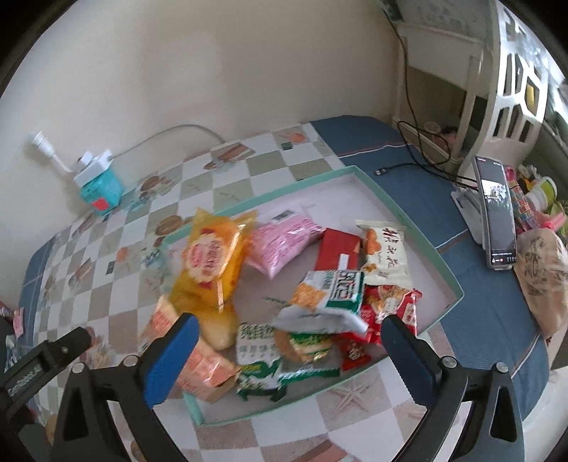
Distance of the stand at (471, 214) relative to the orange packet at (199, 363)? About 39.5cm
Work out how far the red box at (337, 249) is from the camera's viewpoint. About 21.6cm
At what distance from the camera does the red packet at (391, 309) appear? About 16.2cm
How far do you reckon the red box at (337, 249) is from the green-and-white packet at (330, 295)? About 7.4cm
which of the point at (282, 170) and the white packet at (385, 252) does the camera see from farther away The point at (282, 170)
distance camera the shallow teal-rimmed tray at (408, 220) About 22.6cm
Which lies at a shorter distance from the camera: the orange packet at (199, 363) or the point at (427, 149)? The orange packet at (199, 363)
